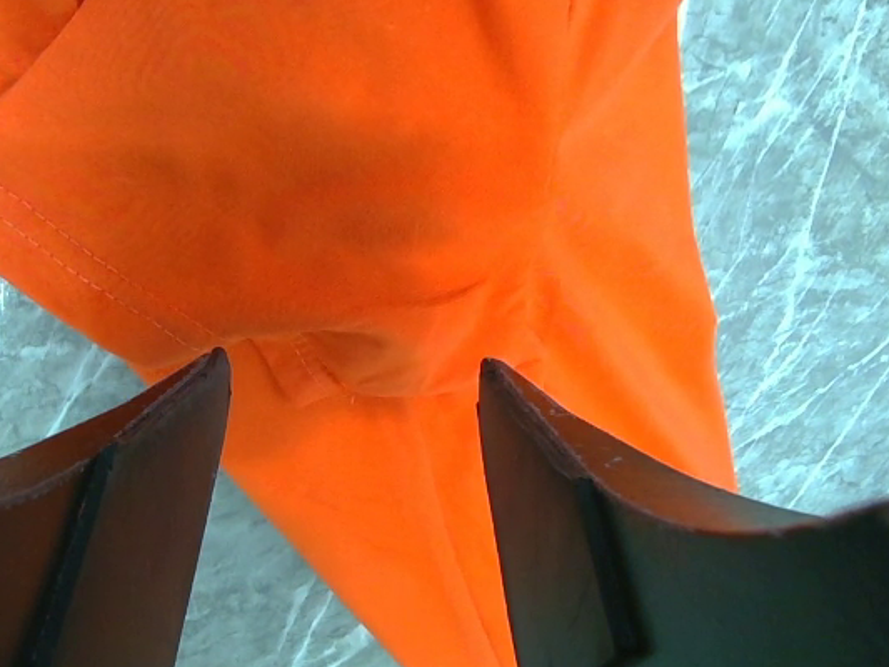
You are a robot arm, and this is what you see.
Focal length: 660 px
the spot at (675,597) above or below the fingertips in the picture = below
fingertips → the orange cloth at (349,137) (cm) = 6.9
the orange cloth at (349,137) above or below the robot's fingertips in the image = above
